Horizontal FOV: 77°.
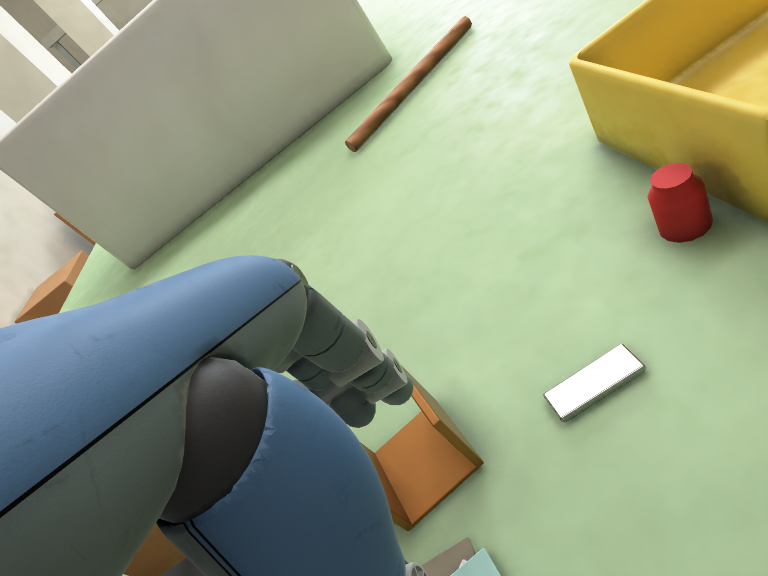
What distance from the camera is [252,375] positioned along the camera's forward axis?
0.397 ft

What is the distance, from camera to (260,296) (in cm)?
15.4

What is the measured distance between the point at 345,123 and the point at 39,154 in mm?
870

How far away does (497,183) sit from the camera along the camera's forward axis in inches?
29.78

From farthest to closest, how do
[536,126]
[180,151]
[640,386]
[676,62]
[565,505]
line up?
[180,151] > [536,126] > [676,62] > [640,386] > [565,505]

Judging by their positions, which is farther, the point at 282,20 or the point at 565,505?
the point at 282,20

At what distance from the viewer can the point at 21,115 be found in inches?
118.25

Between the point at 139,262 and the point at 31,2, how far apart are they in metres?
6.952

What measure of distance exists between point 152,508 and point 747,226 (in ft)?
1.837

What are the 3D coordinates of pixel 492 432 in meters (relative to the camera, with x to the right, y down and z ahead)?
(0.108, 0.144, 0.486)

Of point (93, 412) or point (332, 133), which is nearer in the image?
point (93, 412)

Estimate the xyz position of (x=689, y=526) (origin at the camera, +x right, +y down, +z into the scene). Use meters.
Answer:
(0.219, 0.171, 0.349)

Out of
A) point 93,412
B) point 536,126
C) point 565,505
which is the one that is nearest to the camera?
point 93,412

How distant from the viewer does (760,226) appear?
465 millimetres

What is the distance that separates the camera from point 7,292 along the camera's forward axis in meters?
3.886

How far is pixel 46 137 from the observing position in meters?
1.356

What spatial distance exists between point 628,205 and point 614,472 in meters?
0.321

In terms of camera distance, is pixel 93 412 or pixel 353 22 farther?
pixel 353 22

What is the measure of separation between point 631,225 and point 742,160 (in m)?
0.133

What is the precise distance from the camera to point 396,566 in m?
0.131

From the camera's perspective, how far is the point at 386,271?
2.541ft

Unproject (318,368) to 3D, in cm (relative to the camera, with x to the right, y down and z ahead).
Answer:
(-3.9, 4.8, 29.3)

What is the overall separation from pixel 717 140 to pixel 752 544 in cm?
33.5
